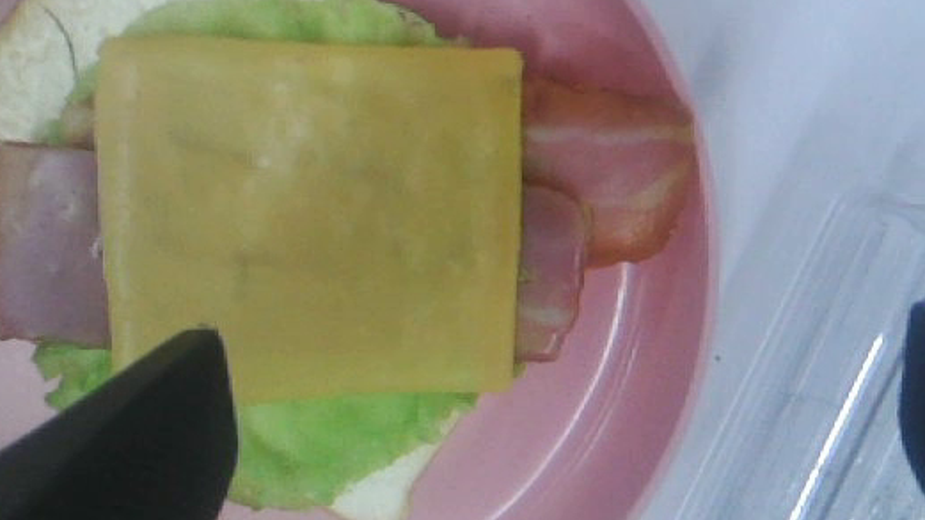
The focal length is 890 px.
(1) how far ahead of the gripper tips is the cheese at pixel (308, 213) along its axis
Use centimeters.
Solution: 7.1 centimeters
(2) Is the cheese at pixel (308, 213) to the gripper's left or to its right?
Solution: left
